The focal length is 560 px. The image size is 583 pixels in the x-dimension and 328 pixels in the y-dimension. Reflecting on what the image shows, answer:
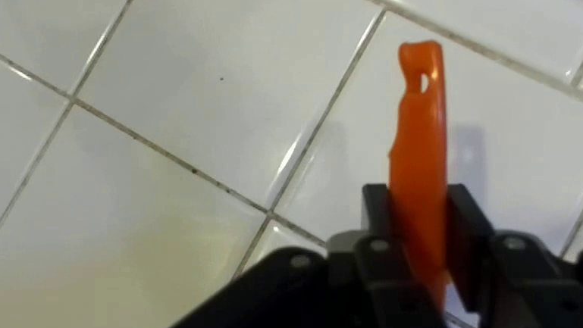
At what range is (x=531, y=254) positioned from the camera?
12.2 cm

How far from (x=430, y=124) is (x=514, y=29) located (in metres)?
0.102

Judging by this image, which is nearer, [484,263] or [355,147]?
[484,263]

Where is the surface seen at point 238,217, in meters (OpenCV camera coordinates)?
(-0.023, 0.024, 0.246)

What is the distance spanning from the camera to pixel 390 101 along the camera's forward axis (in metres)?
0.237

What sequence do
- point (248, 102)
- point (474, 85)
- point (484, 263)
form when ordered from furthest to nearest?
point (248, 102) → point (474, 85) → point (484, 263)

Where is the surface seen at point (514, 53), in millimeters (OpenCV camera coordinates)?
(93, -46, 227)

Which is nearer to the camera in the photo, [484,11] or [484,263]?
[484,263]

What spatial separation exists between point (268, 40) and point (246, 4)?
21 millimetres

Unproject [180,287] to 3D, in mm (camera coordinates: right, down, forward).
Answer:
(-49, 54, 248)

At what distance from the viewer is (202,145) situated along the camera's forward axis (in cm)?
25.4

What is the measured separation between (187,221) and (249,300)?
148 millimetres

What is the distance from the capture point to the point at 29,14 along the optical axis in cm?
28.3

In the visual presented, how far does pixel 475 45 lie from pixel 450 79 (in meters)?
0.018

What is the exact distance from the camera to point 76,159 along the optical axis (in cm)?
26.8

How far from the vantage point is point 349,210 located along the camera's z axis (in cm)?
23.5

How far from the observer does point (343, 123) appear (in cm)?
24.0

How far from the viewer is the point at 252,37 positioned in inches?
10.03

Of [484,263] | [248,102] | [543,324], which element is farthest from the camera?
[248,102]

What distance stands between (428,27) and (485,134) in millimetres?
52

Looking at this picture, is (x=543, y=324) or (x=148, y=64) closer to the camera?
(x=543, y=324)

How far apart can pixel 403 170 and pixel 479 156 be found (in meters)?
0.083

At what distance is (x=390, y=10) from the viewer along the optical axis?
24.1 cm
